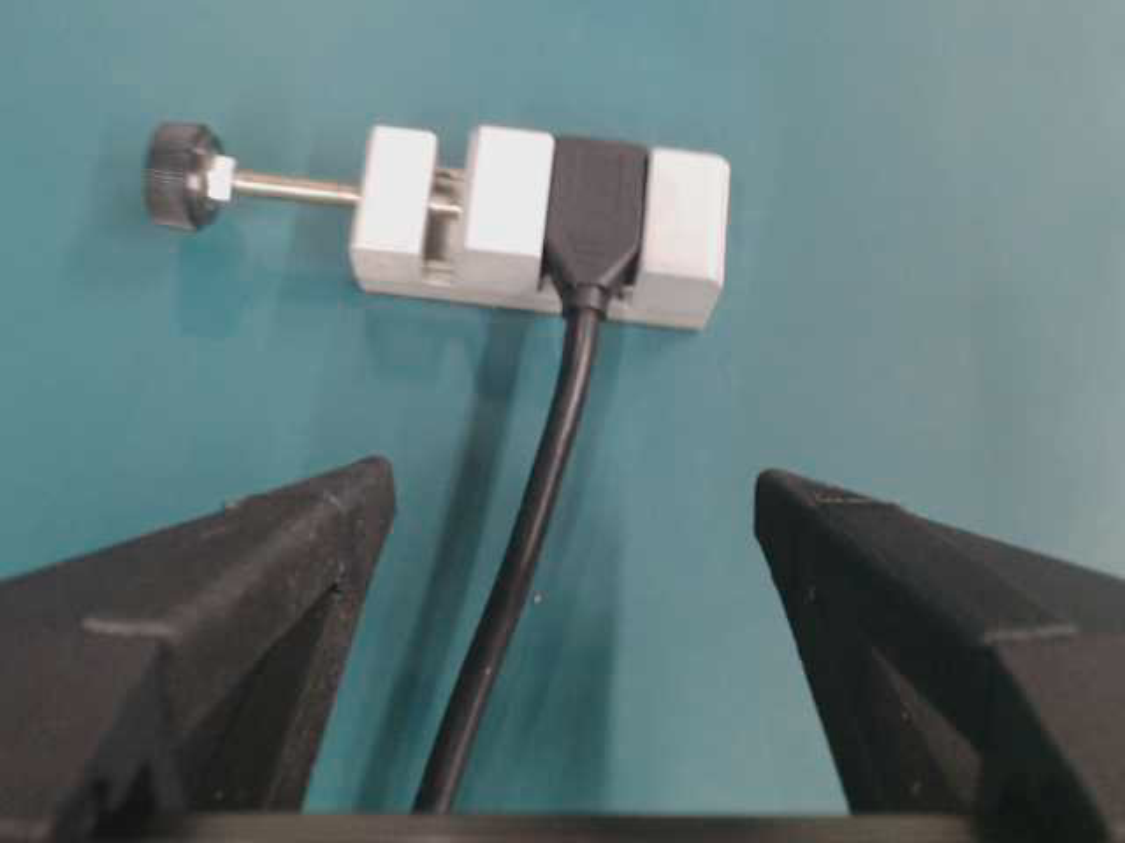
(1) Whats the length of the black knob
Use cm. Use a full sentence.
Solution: The physical length of the black knob comes to roughly 1.8 centimeters.
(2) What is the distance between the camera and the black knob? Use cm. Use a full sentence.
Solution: In this image, the depth of the black knob is roughly 19.4 centimeters.
